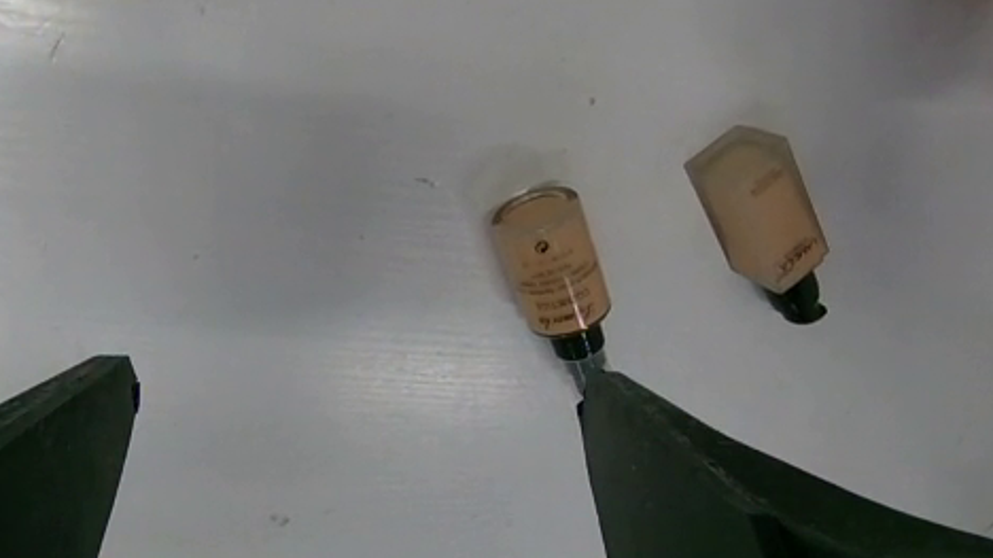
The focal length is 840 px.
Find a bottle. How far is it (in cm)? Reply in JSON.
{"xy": [747, 175], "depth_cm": 34.5}
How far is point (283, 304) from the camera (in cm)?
33.0
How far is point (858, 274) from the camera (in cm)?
41.8
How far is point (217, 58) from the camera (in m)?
0.292
